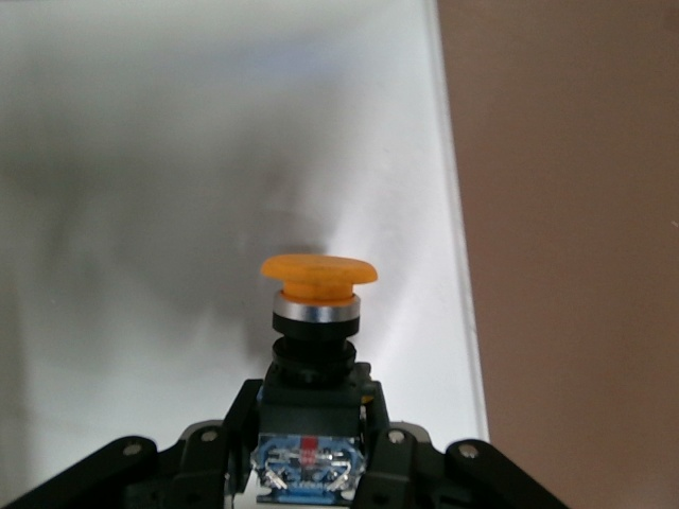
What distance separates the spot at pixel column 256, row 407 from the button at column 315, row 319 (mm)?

39

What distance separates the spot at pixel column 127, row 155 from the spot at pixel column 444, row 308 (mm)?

165

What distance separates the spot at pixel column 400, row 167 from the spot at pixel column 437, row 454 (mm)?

130

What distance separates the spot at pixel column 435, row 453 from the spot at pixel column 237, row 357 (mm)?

108

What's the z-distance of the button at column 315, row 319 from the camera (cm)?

13.9

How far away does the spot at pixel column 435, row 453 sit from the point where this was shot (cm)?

11.6

